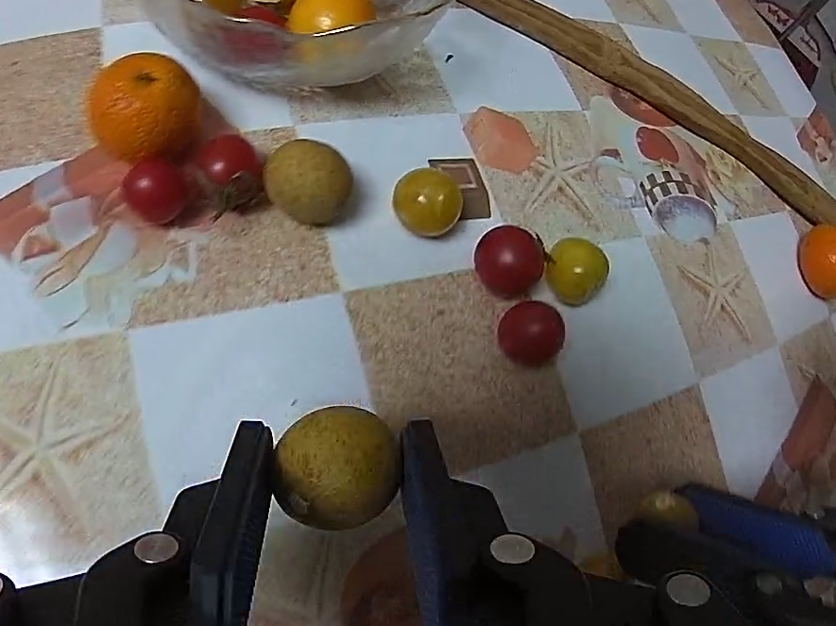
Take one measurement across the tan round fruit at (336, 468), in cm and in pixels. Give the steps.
Real size ≈ 2.5 cm
Endpoints: (336, 406), (336, 529)
Size in the image = 529 - 406 = 123 px
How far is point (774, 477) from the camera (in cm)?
18.7
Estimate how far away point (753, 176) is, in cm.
25.3
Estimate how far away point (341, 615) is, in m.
0.144
